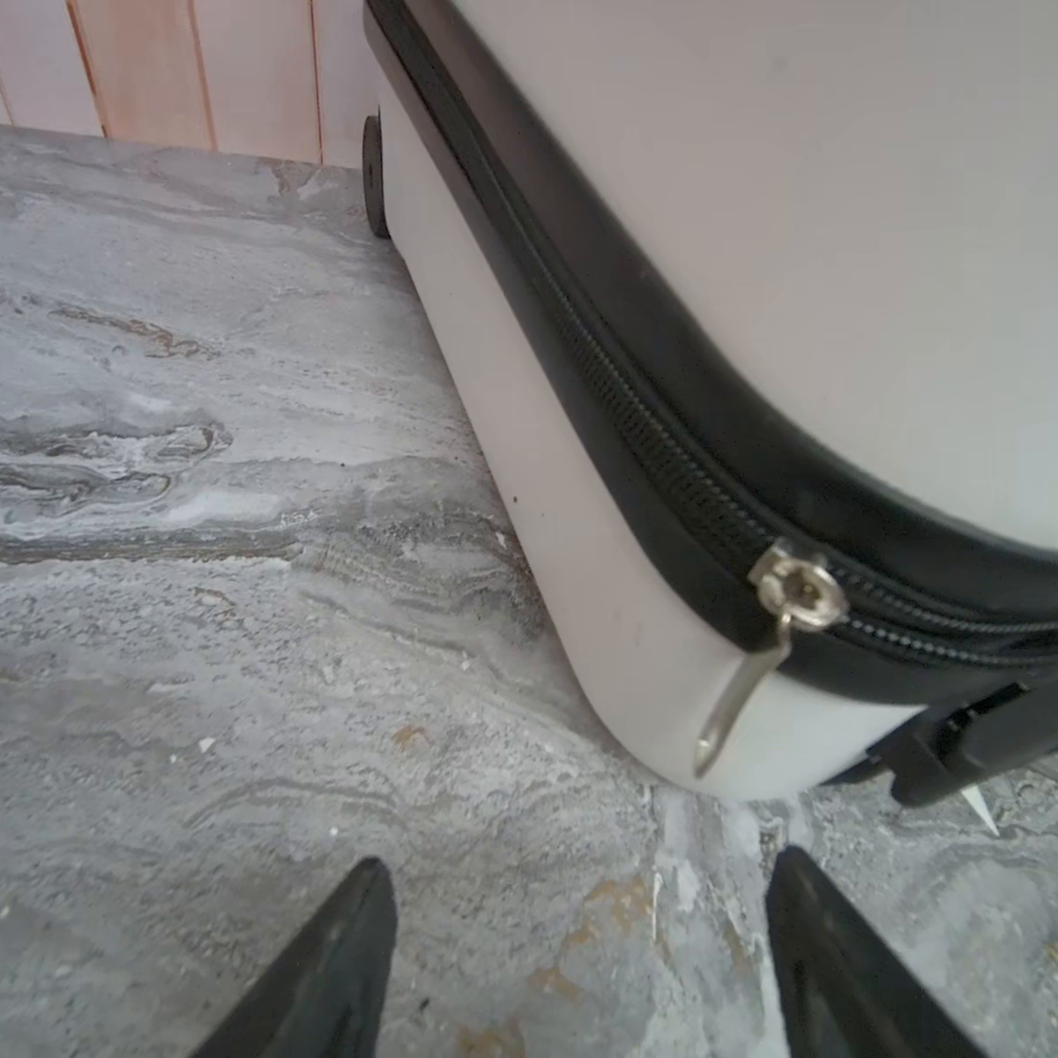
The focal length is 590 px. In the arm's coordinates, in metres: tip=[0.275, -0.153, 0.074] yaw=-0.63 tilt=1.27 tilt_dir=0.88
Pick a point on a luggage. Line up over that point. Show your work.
Luggage: at (935, 317)
Going straight down, the gripper lands at: (519, 989)
Offset right in the image ≈ 0.027 m
Offset up in the image ≈ 0.034 m
Image right, in the arm's axes = (cos(yaw), sin(yaw)) = (cos(-0.63), sin(-0.63)) = (0.808, -0.589)
Image up, in the arm's axes = (-sin(yaw), cos(yaw)) = (0.589, 0.808)
Move = offset right * image right + offset up * image up = 0.027 * (0.808, -0.589) + 0.034 * (0.589, 0.808) = (0.042, 0.012) m
New position = tip + move = (0.275, -0.153) + (0.042, 0.012) = (0.317, -0.141) m
Length of the move = sqrt(0.042^2 + 0.012^2) = 0.044 m
Lined up to begin with (within 0.02 m)? 0.044 >= 0.02, so no
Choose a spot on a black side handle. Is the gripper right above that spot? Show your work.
Black side handle: at (1011, 729)
Going straight down, the gripper lands at: (519, 989)
Offset right in the image ≈ 0.088 m
Offset up in the image ≈ 0.029 m
Image right, in the arm's axes = (cos(yaw), sin(yaw)) = (cos(-0.63), sin(-0.63)) = (0.808, -0.589)
Image up, in the arm's axes = (-sin(yaw), cos(yaw)) = (0.589, 0.808)
Move = offset right * image right + offset up * image up = 0.088 * (0.808, -0.589) + 0.029 * (0.589, 0.808) = (0.088, -0.028) m
New position = tip + move = (0.275, -0.153) + (0.088, -0.028) = (0.363, -0.181) m
Length of the move = sqrt(0.088^2 + (-0.028)^2) = 0.092 m
Lined up (within 0.02 m)? 0.092 >= 0.02, so no
